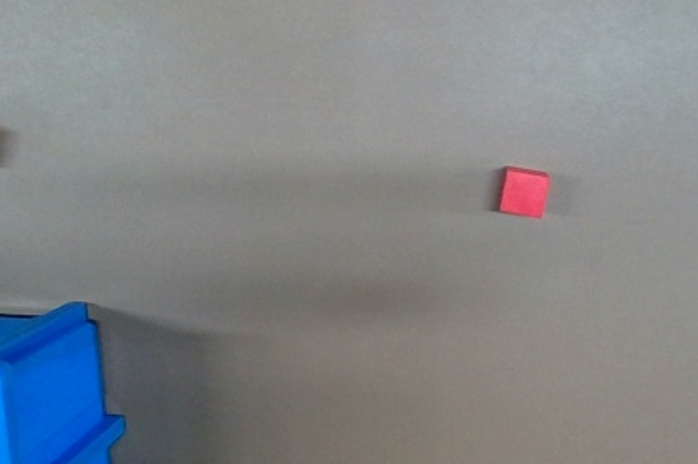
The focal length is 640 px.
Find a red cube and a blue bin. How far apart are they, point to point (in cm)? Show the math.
Red cube: pixel (526, 189), depth ≈ 52.5 cm
Blue bin: pixel (14, 431), depth ≈ 47.8 cm
Offset across the image ≈ 43.2 cm
Depth offset = 52.5 − 47.8 = 4.7 cm
Distance = √(offset across the image² + depth offset²) = √(43.2² + 4.7²) = 43.5 cm
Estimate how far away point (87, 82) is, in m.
0.558
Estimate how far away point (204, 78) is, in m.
0.550
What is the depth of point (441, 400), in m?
0.607
